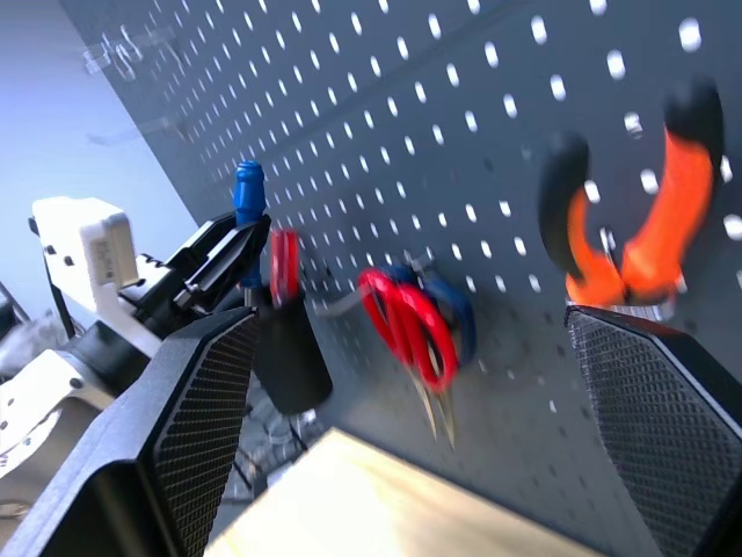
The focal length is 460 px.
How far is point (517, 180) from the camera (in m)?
0.217
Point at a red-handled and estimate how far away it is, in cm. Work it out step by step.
Pixel: (283, 263)
Opposite edges: (270, 266), (299, 266)
Size in pixels = 299 - 270 = 29 px
True size ~ 2.5 cm
Depth = focal length * true size / size in pixels = 460 * 2.5 / 29 = 39.7 cm
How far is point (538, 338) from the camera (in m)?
0.261
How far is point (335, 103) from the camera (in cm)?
28.3
